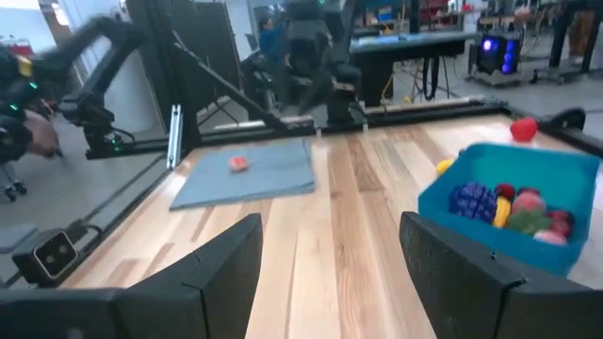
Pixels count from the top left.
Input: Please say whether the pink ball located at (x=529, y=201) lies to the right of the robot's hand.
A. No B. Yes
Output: B
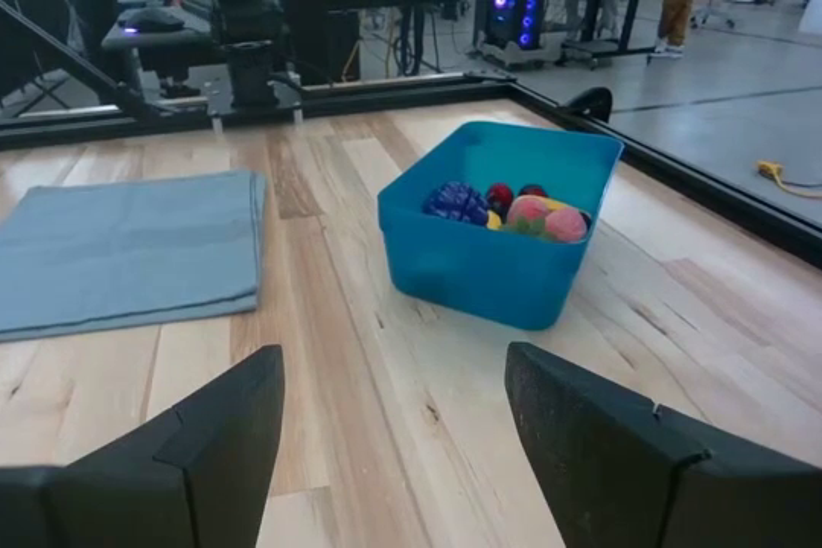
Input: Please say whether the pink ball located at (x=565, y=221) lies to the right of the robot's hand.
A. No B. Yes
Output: B
